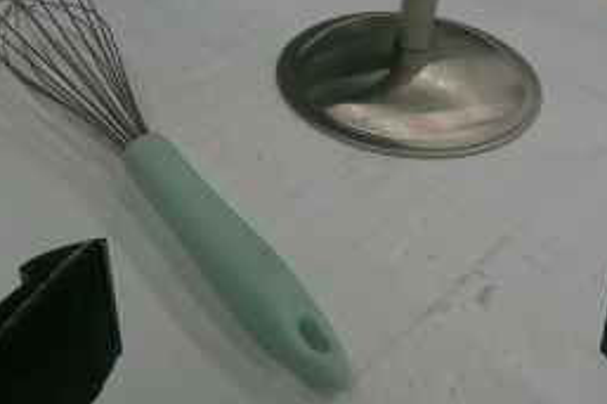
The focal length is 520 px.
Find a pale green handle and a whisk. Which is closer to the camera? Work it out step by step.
Pale green handle: at (258, 287), depth: about 16.8 cm
Whisk: at (48, 36), depth: about 31.5 cm
Depths: 16.8 < 31.5
Answer: pale green handle
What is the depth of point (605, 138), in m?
0.256
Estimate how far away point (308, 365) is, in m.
0.161
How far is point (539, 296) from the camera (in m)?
0.191
